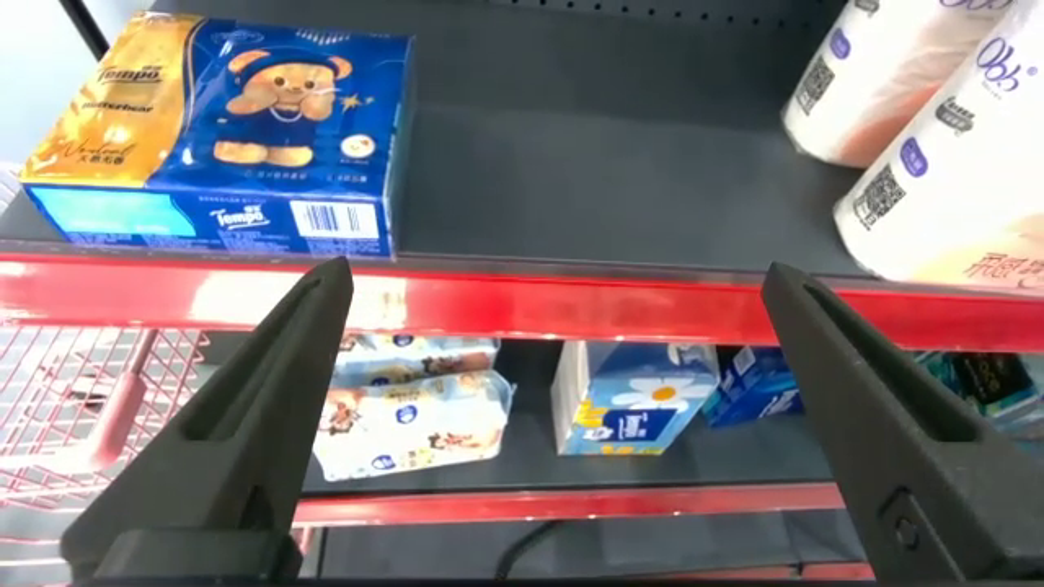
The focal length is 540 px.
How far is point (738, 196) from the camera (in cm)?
35.5
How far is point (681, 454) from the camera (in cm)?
68.7
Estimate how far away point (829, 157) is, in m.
0.382
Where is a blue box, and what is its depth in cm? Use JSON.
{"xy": [245, 131], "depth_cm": 26.1}
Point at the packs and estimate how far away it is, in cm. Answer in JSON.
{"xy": [930, 147], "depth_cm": 27.0}
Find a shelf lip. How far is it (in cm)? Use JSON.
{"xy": [539, 304], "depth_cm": 30.2}
